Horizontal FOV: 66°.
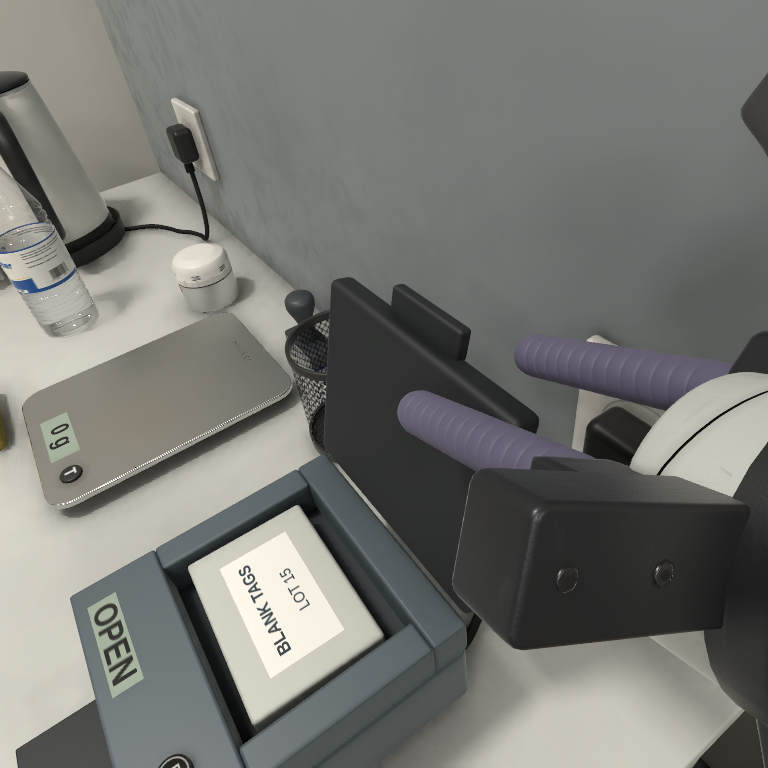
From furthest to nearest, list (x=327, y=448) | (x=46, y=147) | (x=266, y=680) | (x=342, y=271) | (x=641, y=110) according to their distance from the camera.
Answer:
(x=46, y=147), (x=342, y=271), (x=327, y=448), (x=266, y=680), (x=641, y=110)

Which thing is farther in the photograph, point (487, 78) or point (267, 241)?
point (267, 241)

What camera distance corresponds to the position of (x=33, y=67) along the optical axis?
982mm

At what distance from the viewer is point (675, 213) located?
8.77 inches

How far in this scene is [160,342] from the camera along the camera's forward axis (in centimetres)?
60.3

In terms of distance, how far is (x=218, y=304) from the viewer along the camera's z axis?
662mm

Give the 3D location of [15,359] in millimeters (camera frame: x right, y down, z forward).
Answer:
(-407, -27, 646)

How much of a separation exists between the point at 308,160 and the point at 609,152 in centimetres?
30.5

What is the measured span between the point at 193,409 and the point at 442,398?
370 millimetres

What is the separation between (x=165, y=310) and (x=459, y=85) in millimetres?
494

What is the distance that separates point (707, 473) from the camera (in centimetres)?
11.0

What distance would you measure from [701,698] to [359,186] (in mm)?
384

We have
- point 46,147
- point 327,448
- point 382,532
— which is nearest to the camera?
point 382,532

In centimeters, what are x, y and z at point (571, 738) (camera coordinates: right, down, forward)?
(9.9, 18.8, 31.0)

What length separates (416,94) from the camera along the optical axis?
1.059 ft

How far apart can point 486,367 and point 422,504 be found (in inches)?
5.60

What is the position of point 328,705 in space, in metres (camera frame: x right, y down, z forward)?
(-0.024, 0.141, 0.257)

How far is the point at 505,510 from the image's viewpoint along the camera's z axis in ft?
0.285

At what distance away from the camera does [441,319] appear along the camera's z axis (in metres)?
0.245

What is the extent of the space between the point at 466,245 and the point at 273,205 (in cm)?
32.3

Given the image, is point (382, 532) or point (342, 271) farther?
point (342, 271)

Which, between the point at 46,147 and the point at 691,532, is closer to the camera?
the point at 691,532

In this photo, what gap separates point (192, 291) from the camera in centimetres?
64.8
